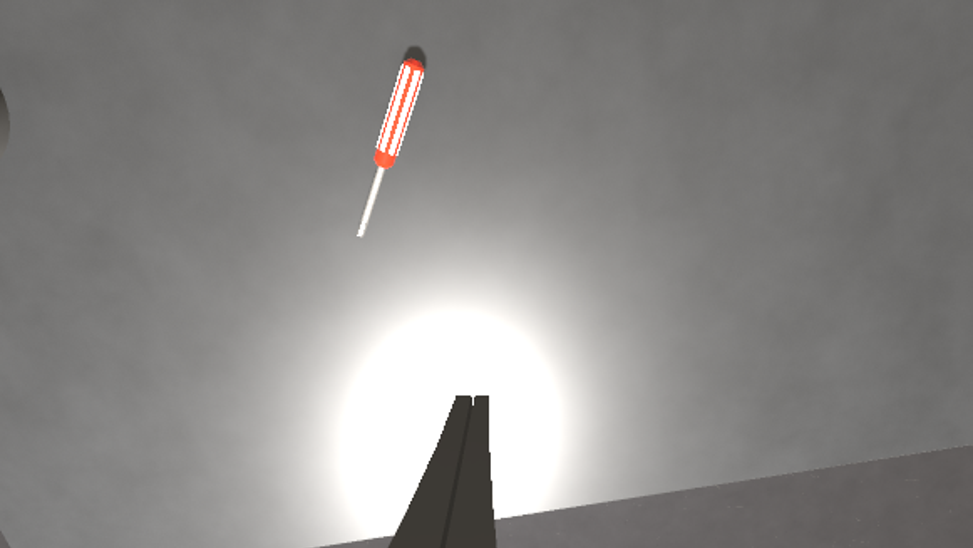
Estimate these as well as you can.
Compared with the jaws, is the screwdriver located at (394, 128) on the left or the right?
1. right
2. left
2.

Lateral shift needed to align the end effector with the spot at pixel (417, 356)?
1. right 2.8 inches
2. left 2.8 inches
2.

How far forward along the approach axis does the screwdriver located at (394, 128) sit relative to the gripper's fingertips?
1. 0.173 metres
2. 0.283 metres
2.

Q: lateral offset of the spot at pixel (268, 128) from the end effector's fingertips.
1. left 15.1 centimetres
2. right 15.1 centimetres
1.

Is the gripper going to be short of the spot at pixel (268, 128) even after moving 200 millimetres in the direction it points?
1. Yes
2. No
1.

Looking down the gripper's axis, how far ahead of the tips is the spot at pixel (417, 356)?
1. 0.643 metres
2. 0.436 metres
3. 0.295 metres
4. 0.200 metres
3.

